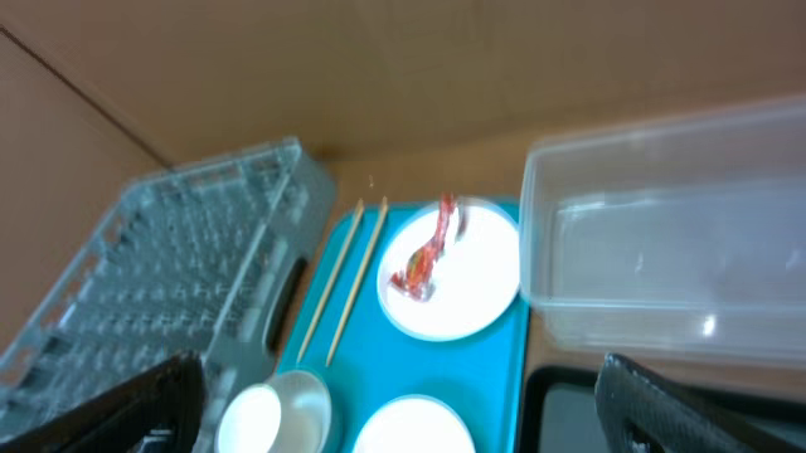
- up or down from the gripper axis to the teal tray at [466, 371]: down
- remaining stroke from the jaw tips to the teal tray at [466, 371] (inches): 10.1
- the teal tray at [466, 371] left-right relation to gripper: right
